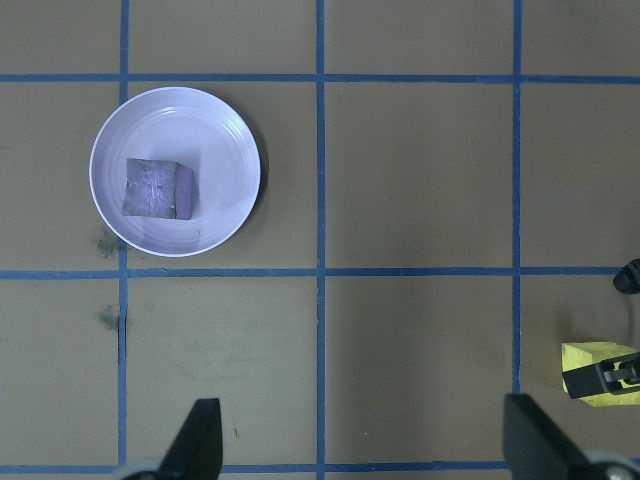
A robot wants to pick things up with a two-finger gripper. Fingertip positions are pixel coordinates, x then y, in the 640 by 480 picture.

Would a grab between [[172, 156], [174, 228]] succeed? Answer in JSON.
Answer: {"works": true}

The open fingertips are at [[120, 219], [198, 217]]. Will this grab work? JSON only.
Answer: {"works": true}

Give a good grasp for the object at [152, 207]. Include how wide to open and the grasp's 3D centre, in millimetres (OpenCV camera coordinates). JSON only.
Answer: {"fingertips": [[136, 222], [185, 161]], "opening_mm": 90, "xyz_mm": [-189, -52, 530]}

